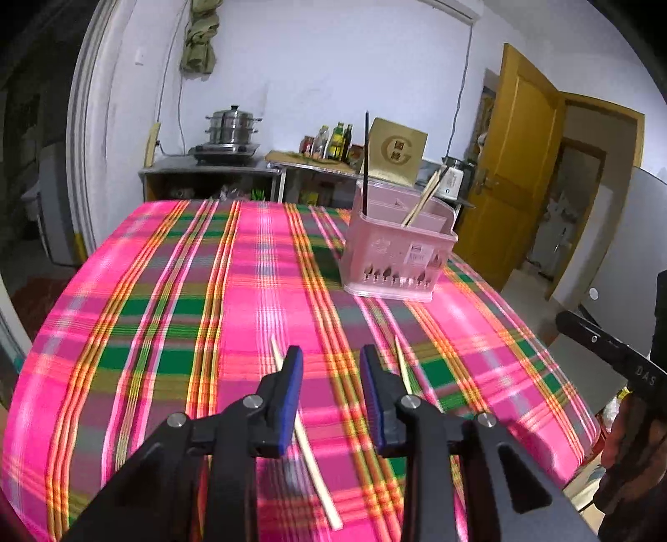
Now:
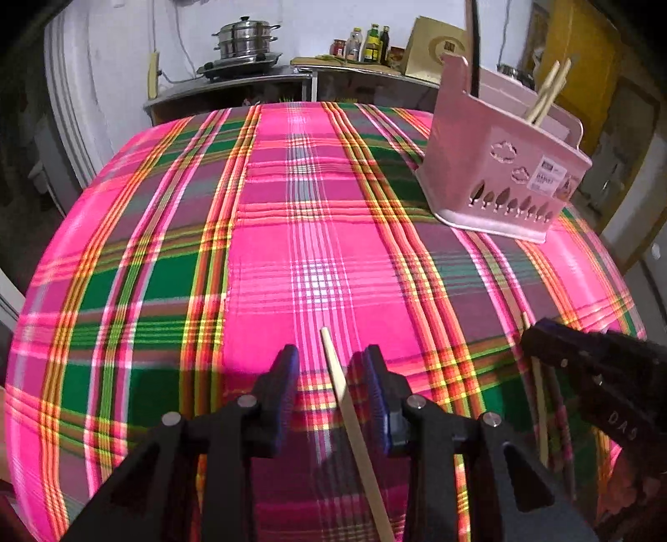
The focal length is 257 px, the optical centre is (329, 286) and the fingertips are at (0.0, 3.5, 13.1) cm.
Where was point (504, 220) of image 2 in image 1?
[393, 287]
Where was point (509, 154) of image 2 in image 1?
[384, 246]
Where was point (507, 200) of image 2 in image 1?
[391, 274]
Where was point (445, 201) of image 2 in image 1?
[350, 278]
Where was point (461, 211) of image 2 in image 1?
[360, 283]
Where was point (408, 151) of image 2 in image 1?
[337, 246]
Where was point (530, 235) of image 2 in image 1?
[416, 296]
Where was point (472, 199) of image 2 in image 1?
[366, 275]
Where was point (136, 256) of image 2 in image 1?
[163, 295]
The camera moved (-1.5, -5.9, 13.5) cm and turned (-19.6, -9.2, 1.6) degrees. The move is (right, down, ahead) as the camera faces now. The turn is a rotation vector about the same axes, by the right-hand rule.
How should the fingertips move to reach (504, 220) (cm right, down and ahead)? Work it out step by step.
Match in image 1: (393, 287)
Lens distortion: too large to triangulate
Depth by eye: about 18.8 cm
Right of the camera: about 15.9 cm
Down from the camera: about -5.9 cm
From the fingertips = (right, down, depth) - fingertips = (15.9, -5.9, 18.8) - (0.0, 3.5, 13.1) = (15.9, -9.4, 5.7) cm
Between the fingers? no
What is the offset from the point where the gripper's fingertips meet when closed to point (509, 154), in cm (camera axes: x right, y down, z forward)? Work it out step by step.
Match in image 1: (384, 246)
Lens distortion: too large to triangulate
Depth by eye: about 13.5 cm
Right of the camera: about 13.2 cm
Down from the camera: about -9.7 cm
From the fingertips = (right, down, depth) - fingertips = (13.2, -9.7, 13.5) - (0.0, 3.5, 13.1) = (13.2, -13.2, 0.4) cm
Between the fingers? no
